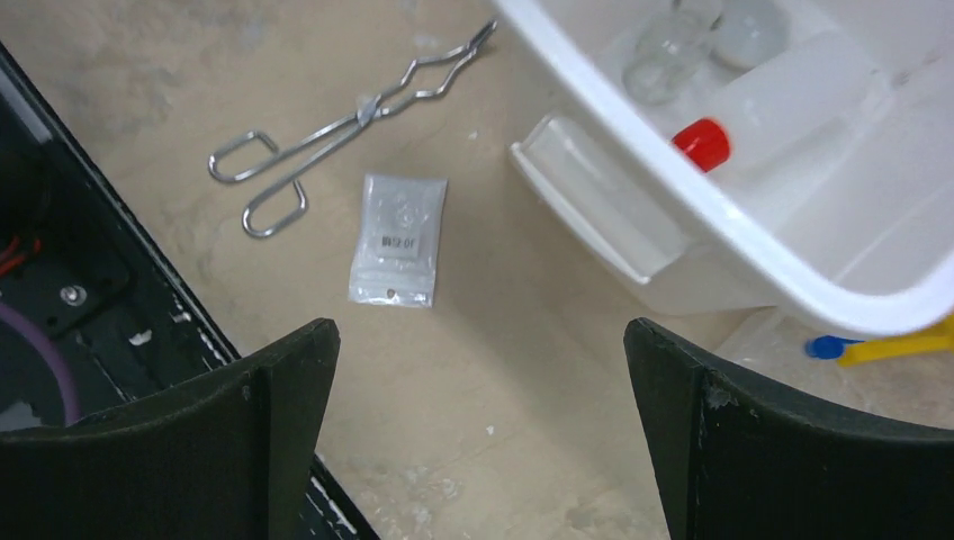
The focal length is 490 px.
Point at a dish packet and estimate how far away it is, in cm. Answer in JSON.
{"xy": [396, 239], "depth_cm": 34.2}
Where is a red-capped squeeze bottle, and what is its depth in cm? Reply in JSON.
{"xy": [765, 113], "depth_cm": 31.9}
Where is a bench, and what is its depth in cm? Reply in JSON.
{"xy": [506, 371], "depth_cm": 33.1}
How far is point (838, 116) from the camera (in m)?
0.38
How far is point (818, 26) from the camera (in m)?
0.39
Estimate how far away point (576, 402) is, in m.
0.33
